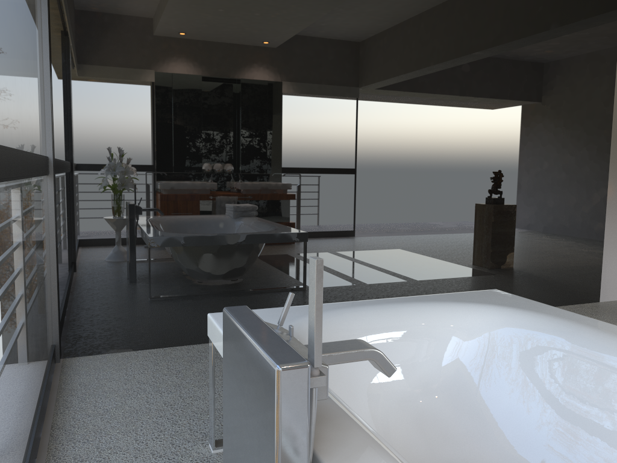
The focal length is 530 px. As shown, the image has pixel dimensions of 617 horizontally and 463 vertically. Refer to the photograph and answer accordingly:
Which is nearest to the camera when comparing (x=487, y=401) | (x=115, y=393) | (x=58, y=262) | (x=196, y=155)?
(x=487, y=401)

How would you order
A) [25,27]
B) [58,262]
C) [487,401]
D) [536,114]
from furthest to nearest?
[536,114] > [25,27] > [58,262] > [487,401]

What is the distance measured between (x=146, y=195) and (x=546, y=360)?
84.5 inches

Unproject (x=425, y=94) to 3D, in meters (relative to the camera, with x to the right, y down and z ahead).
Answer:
(0.78, -0.88, 3.56)

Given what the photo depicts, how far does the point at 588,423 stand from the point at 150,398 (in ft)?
5.77

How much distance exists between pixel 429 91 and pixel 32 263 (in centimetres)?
277

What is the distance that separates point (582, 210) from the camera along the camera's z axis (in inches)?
165

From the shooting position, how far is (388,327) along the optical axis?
2041 millimetres

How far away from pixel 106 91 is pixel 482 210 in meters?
2.59

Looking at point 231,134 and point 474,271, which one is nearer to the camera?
point 231,134

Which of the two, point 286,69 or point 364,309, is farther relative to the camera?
point 286,69

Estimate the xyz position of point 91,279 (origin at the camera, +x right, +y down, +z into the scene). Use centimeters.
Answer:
(-118, 29, 290)

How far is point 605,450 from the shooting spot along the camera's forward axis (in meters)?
1.60

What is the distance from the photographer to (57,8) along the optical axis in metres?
2.71

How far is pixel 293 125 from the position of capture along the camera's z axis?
3.24 meters

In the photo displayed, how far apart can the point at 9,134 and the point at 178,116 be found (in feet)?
3.26

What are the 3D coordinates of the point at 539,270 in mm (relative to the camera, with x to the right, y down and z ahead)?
(1769, 343, 4090)

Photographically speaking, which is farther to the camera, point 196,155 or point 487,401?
point 196,155

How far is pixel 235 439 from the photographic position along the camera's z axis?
3.73 ft

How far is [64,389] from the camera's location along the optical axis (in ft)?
8.19

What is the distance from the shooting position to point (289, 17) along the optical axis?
125 inches

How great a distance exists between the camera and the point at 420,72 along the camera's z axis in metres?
3.53

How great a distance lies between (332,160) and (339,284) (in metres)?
0.80
